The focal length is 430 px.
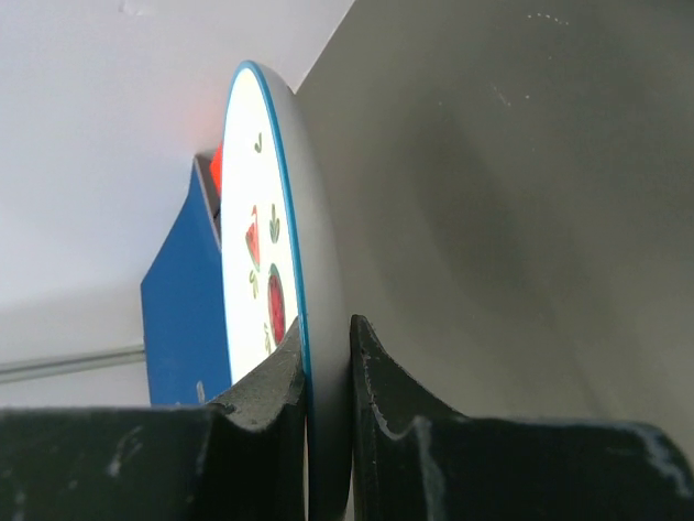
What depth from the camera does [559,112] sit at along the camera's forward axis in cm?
25.1

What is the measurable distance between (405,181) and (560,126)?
12.1cm

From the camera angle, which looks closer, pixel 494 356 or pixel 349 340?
pixel 349 340

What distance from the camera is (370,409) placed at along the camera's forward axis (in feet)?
0.241

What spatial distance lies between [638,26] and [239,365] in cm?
28.7

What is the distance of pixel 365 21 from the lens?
0.371 m

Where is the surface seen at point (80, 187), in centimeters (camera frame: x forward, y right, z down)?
(47.5, -29.6, -8.1)

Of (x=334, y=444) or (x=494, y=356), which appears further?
(x=494, y=356)

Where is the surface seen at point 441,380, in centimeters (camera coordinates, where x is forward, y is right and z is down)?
(31.8, 7.0, 8.9)

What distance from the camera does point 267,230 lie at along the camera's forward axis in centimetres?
22.2

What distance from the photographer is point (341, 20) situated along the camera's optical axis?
1.304 feet

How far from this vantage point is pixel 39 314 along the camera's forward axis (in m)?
0.683

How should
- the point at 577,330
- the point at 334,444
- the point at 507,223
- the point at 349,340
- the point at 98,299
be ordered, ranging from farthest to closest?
1. the point at 98,299
2. the point at 507,223
3. the point at 577,330
4. the point at 349,340
5. the point at 334,444

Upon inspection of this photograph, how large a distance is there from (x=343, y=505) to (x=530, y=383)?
8.13 inches

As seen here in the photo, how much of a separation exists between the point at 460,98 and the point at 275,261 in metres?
0.183

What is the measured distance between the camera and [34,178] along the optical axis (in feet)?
1.447

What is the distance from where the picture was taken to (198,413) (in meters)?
0.034

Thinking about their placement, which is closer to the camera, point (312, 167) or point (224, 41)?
point (312, 167)

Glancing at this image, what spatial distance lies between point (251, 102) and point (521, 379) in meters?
0.225

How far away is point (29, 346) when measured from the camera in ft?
2.535

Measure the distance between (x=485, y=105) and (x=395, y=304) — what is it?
0.162 m

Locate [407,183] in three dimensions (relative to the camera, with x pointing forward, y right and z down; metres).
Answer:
(0.340, 0.048, -0.060)

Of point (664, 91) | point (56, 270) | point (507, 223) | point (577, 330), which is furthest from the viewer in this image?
point (56, 270)
